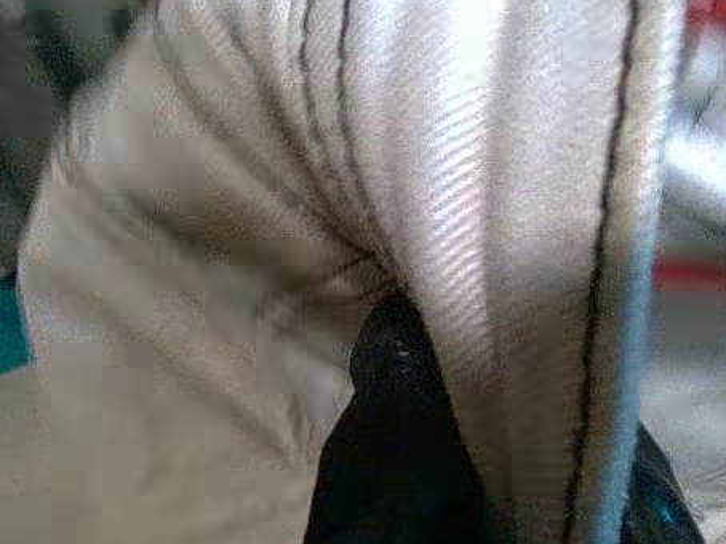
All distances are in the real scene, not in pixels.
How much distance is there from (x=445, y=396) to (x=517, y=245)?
0.054 ft

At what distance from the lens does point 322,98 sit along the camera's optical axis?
72 millimetres

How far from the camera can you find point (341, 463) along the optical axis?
64 millimetres

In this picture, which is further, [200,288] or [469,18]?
[200,288]

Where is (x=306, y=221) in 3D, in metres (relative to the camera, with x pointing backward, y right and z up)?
(-0.097, -0.008, 0.007)

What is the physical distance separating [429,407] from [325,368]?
50 mm

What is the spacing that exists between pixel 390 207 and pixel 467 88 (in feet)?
0.05

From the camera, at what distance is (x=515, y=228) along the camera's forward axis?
2.24 inches

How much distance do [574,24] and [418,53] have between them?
15mm

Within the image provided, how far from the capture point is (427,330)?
6.4 cm

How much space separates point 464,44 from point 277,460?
83 mm

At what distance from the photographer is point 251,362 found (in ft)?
0.38

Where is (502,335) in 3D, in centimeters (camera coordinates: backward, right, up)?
(-5.9, 1.3, -0.6)

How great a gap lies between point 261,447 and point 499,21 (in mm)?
86

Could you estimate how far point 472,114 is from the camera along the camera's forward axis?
0.193ft

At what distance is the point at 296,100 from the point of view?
0.08 m

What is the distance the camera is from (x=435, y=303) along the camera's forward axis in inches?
2.44

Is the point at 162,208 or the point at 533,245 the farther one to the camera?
the point at 162,208

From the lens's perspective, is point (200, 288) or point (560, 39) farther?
point (200, 288)

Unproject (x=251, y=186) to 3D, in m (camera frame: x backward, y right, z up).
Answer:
(-0.098, -0.016, 0.013)

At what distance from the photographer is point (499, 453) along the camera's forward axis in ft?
0.20
